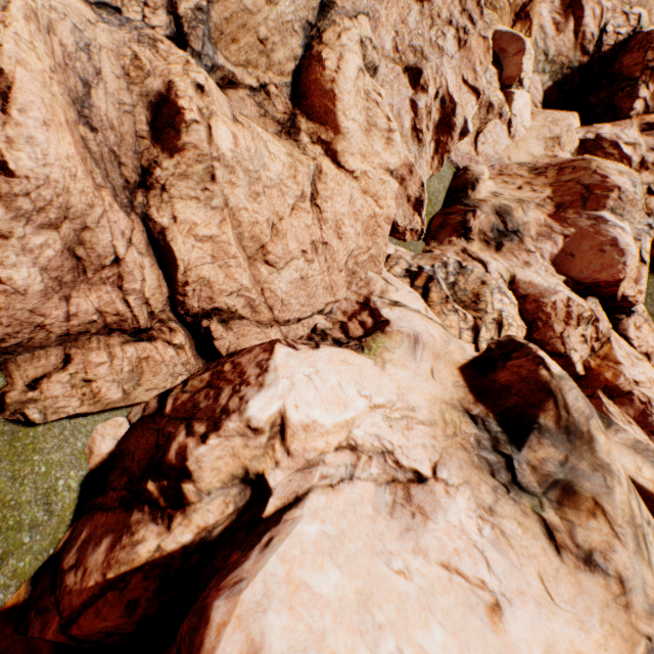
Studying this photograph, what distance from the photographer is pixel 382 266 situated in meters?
9.44

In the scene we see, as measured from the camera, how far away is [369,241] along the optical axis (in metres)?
8.81

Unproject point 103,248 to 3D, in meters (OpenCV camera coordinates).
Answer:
(-3.92, -1.37, 5.73)

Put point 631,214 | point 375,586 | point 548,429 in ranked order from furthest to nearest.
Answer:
1. point 631,214
2. point 548,429
3. point 375,586

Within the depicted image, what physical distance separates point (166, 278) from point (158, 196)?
62.9 inches

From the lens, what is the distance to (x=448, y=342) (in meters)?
8.70

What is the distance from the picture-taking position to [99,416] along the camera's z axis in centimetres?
623

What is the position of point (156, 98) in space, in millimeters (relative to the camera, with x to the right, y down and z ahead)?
(-3183, -4272, 6117)

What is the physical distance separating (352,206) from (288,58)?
356 cm

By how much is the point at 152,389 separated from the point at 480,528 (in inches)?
257

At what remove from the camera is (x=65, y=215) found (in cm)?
514

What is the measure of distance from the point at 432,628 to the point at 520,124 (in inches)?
737

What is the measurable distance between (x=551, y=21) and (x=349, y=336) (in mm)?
23780

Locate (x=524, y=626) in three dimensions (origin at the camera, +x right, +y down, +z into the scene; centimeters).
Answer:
(266, 403, 440)

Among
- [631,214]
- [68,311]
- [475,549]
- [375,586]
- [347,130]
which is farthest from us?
[631,214]

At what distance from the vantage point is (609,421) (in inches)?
323

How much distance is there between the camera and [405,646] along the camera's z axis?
3.47m

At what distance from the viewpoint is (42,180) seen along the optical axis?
4.71 meters

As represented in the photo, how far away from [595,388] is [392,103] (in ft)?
37.5

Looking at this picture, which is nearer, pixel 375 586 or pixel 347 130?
pixel 375 586

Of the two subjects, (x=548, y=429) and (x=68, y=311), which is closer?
(x=68, y=311)

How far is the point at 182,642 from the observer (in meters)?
3.12

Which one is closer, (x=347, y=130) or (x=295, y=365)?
(x=295, y=365)
